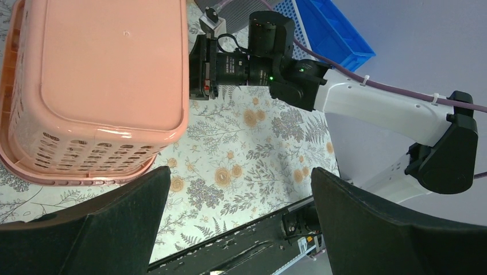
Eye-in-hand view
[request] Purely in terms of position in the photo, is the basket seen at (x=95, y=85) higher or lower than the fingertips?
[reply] Higher.
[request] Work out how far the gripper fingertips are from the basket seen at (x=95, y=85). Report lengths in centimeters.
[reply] Approximately 18.0 centimeters.
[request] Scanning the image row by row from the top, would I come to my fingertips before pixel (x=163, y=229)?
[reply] Yes.
